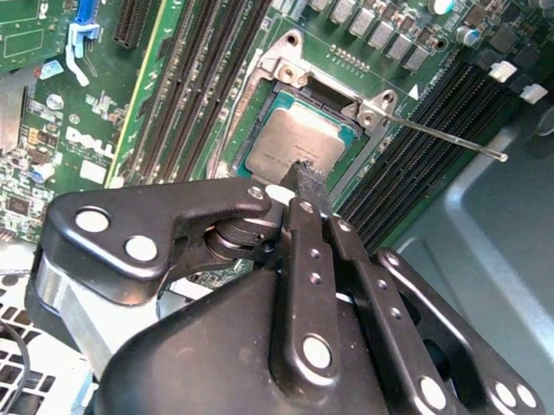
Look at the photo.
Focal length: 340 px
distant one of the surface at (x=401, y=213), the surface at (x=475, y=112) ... The surface at (x=401, y=213).
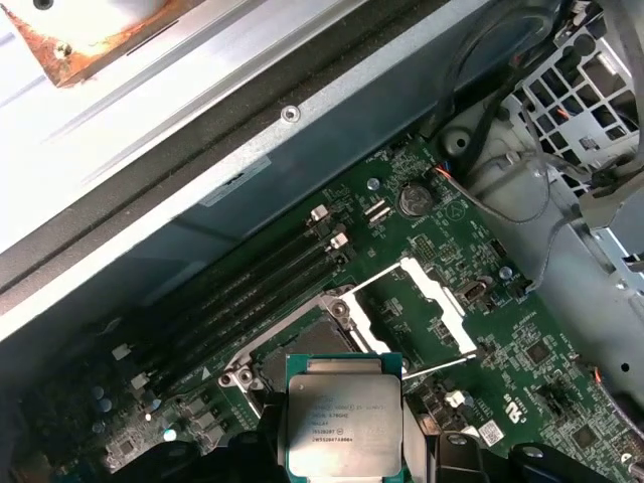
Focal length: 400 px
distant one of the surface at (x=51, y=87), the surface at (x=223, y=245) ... The surface at (x=51, y=87).
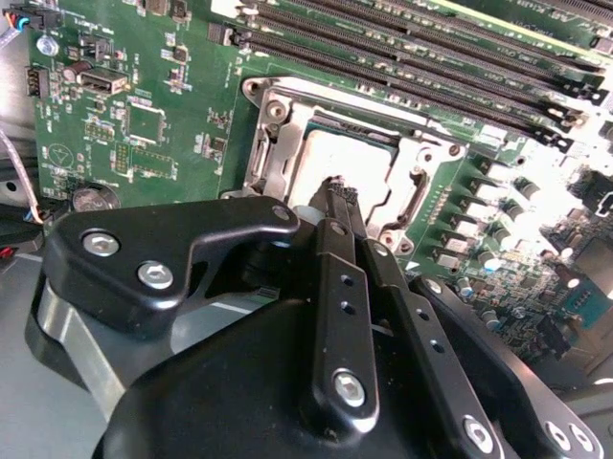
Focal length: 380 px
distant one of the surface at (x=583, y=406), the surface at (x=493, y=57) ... The surface at (x=583, y=406).
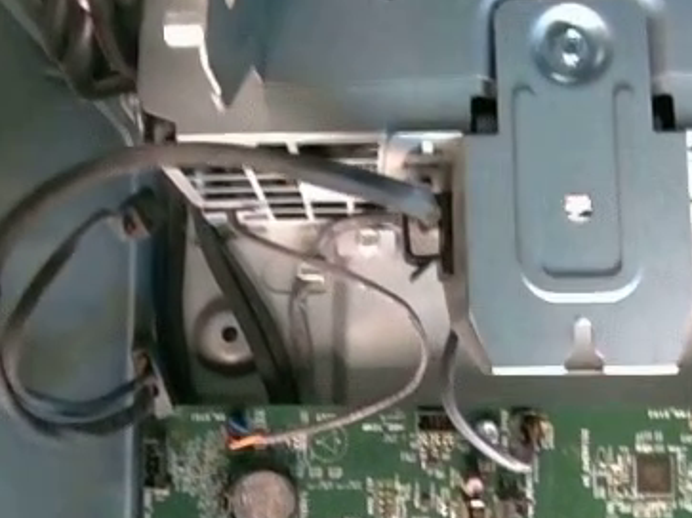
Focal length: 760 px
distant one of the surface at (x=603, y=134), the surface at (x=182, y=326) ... The surface at (x=182, y=326).
